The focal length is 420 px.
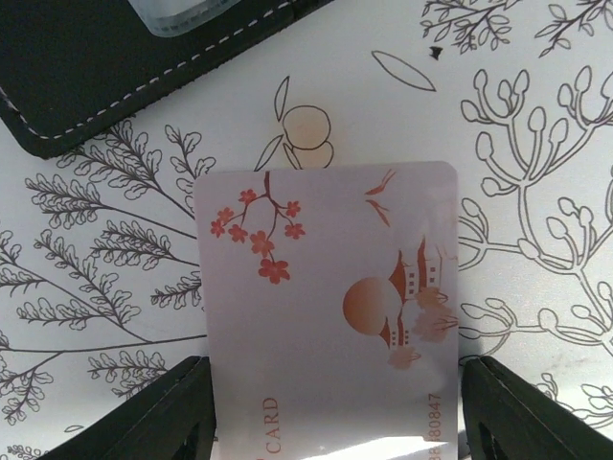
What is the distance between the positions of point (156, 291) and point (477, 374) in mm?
73

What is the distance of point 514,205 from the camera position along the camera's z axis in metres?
0.08

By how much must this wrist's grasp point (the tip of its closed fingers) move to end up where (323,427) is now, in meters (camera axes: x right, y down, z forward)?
(-0.004, 0.011, 0.000)

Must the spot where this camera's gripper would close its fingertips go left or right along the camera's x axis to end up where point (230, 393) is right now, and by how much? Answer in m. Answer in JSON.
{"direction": "left", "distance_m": 0.025}

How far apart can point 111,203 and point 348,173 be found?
0.164 feet

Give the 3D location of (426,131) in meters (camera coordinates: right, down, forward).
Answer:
(0.024, -0.020, 0.081)

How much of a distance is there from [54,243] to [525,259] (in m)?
0.10

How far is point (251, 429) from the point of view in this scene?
3.78 inches

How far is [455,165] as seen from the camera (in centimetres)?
8.2

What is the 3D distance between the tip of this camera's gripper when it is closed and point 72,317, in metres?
0.06

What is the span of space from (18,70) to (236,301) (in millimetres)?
60

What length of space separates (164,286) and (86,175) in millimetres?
28

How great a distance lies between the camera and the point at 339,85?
3.15 inches

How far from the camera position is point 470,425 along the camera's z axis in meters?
0.09

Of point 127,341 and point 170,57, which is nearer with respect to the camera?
point 170,57

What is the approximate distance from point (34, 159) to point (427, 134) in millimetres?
80

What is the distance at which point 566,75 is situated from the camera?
0.08m

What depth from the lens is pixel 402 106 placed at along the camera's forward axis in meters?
0.08

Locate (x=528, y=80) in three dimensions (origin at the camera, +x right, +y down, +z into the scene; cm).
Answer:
(4.3, -2.9, 7.7)

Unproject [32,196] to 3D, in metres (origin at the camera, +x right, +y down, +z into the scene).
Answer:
(-0.058, -0.007, 0.091)

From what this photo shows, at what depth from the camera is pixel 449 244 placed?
0.281ft

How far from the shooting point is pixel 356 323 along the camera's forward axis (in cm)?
9.0

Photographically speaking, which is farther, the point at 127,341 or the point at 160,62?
the point at 127,341
